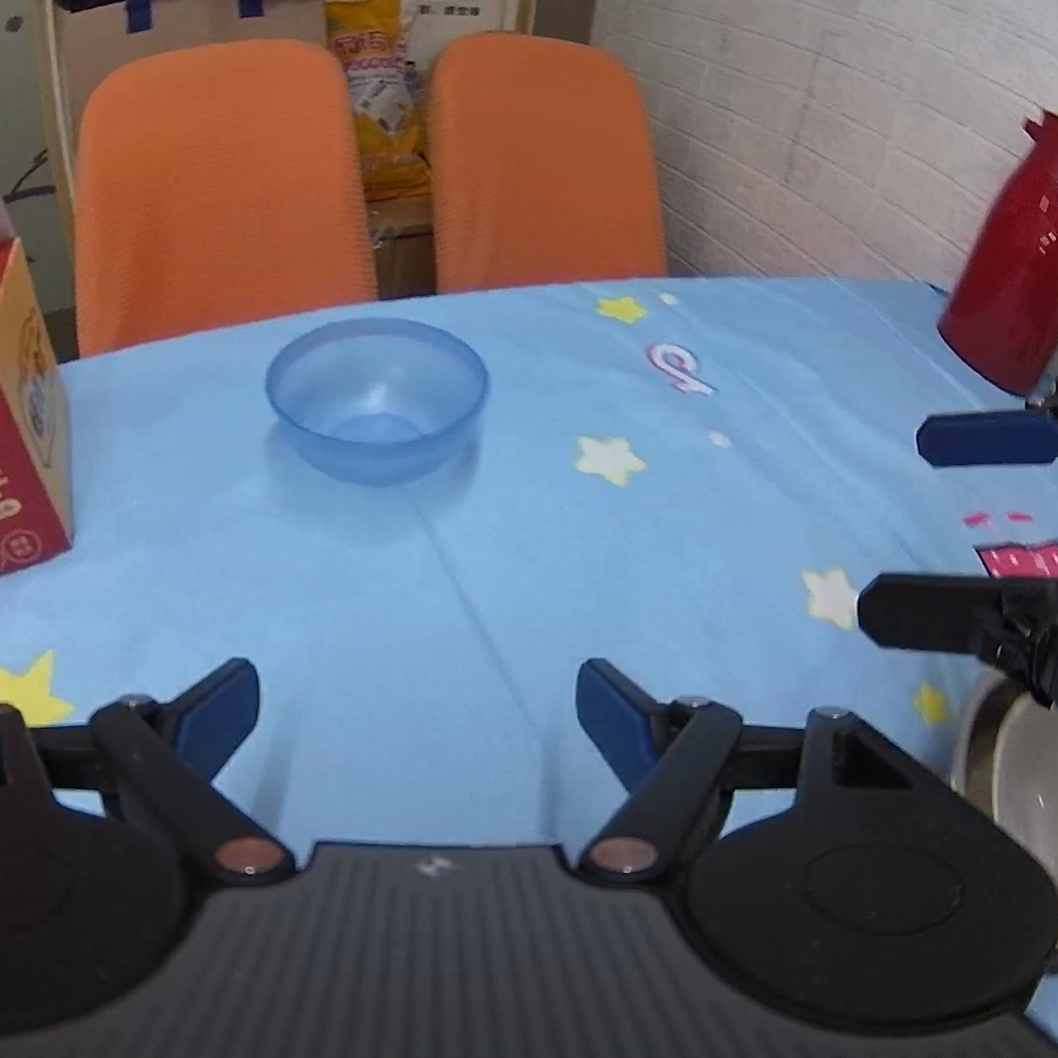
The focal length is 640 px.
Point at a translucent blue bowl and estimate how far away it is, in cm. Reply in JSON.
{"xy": [374, 402], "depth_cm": 33.1}
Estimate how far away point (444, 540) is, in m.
0.27
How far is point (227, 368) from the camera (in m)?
0.35
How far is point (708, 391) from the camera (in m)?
0.36
